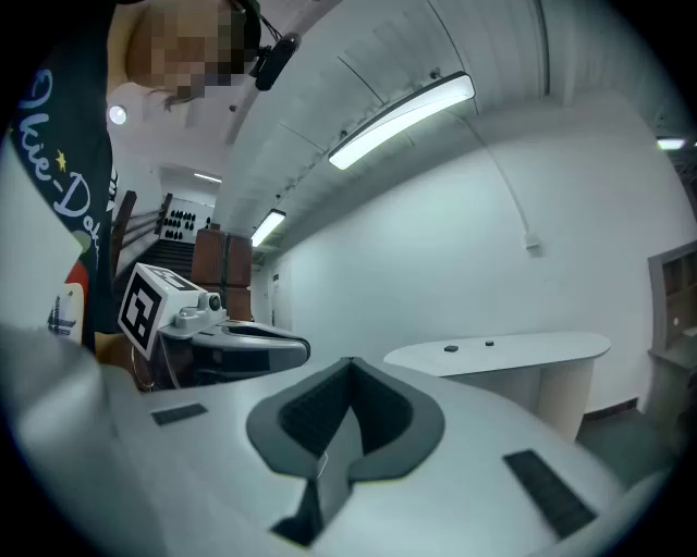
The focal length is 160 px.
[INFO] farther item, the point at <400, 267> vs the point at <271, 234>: The point at <271, 234>.
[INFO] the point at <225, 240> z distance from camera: 40.3 centimeters.
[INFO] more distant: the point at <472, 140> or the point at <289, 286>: The point at <289, 286>.
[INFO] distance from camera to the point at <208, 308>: 15.8 centimeters.
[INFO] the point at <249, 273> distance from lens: 44.8 centimeters.
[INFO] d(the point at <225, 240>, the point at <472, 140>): 189.5 centimeters.
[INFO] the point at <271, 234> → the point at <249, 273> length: 303.4 centimeters.
